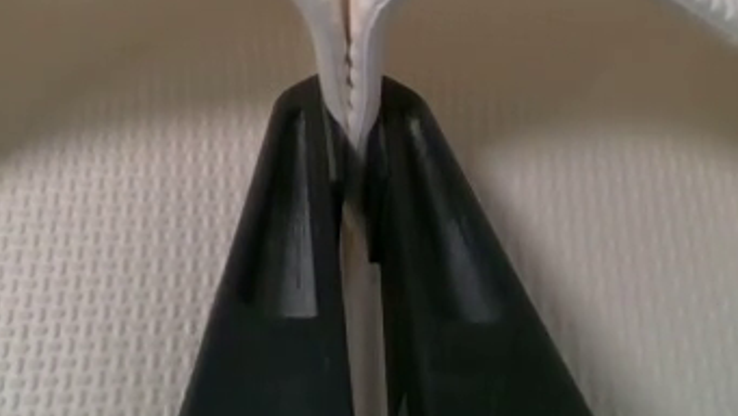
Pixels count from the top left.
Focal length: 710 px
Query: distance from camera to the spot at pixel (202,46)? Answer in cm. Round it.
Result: 21
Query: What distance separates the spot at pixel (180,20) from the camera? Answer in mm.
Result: 211
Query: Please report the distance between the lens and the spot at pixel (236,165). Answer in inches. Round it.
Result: 8
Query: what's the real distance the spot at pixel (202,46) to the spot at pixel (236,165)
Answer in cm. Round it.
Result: 4
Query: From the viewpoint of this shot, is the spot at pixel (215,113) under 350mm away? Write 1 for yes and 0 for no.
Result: 1
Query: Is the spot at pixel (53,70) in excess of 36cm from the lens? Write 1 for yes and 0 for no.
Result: 0
